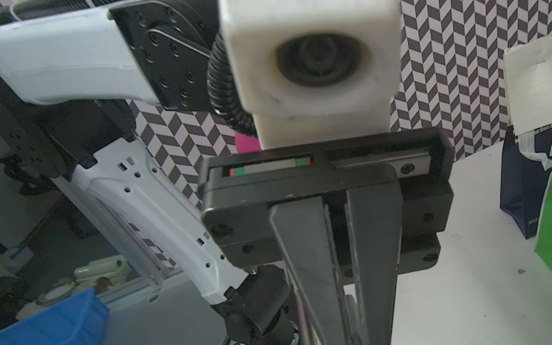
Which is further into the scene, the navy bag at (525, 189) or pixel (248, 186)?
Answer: the navy bag at (525, 189)
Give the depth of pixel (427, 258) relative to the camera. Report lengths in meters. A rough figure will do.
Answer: 0.15 m
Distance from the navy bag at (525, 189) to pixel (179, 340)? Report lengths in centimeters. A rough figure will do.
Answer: 61 cm
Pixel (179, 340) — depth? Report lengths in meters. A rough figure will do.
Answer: 0.61 m
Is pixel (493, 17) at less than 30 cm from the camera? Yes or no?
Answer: no
